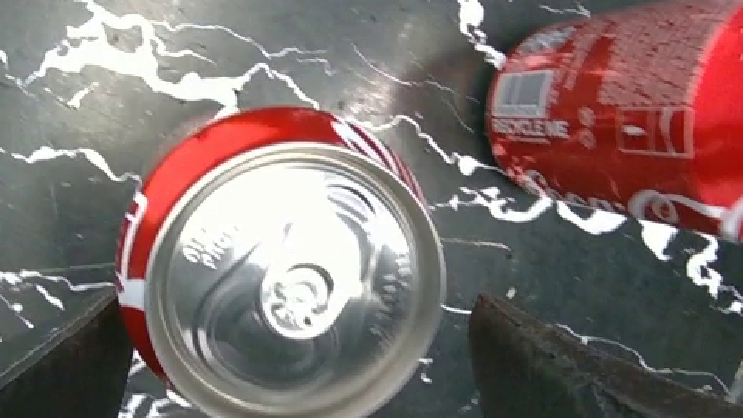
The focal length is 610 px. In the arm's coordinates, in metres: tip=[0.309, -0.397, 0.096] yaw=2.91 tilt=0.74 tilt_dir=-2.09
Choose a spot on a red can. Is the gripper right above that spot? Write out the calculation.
Red can: pixel (280, 267)
Going straight down, the gripper lands at: (298, 305)
Error right in the image ≈ -0.013 m
Error up in the image ≈ 0.020 m
Image right, in the arm's axes = (cos(yaw), sin(yaw)) = (cos(2.91), sin(2.91)) = (-0.973, 0.230)
Image up, in the arm's axes = (-sin(yaw), cos(yaw)) = (-0.230, -0.973)
Move = error right × image right + error up × image up = -0.013 × (-0.973, 0.230) + 0.020 × (-0.230, -0.973) = (0.008, -0.022) m
New position = tip + move = (0.309, -0.397) + (0.008, -0.022) = (0.317, -0.419) m
Distance to move = √(0.008² + (-0.022)²) = 0.023 m
Lined up (within 0.02 m)? 0.023 ≥ 0.02, so no
